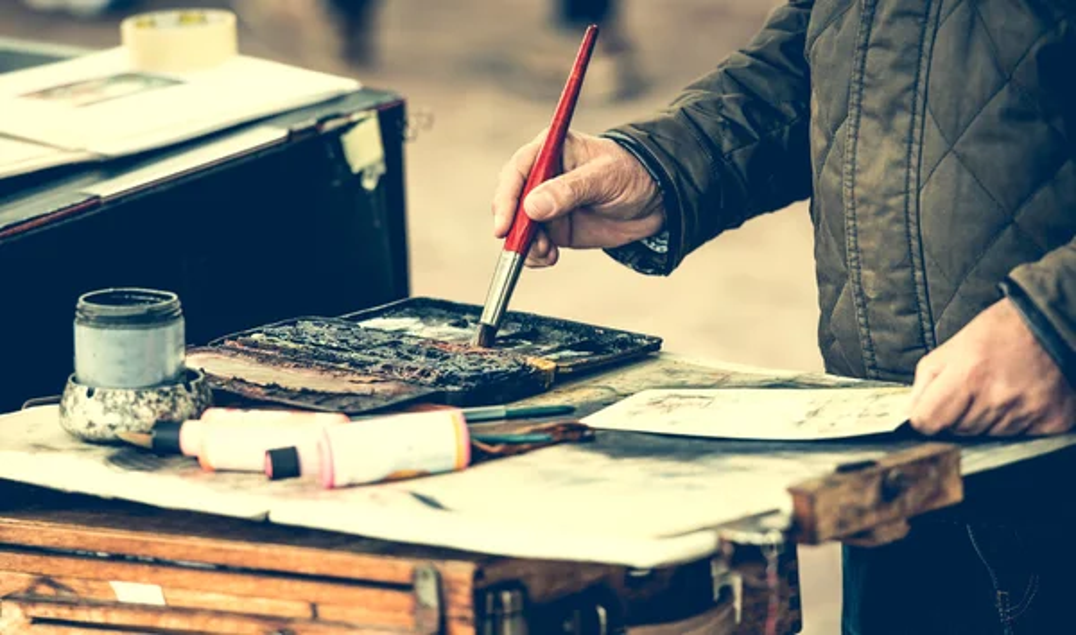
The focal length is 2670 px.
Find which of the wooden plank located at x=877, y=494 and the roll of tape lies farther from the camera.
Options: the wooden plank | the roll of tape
the roll of tape
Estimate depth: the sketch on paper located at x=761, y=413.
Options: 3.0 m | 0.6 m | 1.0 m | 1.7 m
1.7 m
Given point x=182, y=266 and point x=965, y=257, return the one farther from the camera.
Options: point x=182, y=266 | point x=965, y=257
point x=182, y=266
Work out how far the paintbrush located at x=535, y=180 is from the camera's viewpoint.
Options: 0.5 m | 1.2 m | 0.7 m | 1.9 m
1.9 m
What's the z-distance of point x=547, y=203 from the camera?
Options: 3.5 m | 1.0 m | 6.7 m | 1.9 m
1.9 m
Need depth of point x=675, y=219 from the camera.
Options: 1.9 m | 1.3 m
1.9 m
